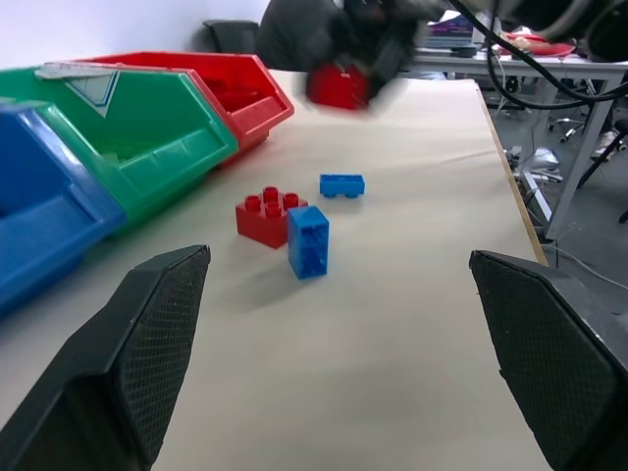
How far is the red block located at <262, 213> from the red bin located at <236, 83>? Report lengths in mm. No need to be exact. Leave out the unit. 236
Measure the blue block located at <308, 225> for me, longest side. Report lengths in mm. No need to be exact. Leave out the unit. 38
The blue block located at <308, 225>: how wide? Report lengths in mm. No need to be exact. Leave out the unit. 22
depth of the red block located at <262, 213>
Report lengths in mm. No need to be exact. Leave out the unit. 242
